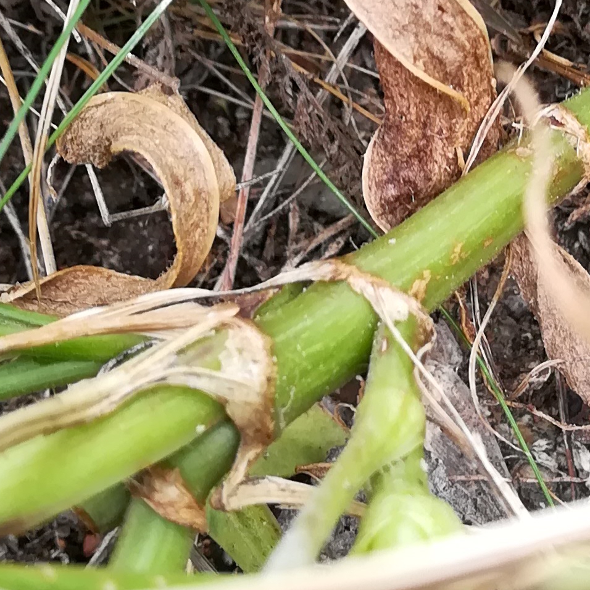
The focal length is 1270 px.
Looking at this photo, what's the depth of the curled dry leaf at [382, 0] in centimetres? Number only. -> 17.6
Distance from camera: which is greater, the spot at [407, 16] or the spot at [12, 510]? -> spot at [407, 16]
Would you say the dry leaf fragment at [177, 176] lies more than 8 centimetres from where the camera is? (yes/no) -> yes
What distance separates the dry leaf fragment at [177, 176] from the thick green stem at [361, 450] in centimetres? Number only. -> 6.1
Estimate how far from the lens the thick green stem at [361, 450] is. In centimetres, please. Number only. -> 14.1
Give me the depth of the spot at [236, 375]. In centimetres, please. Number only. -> 14.6
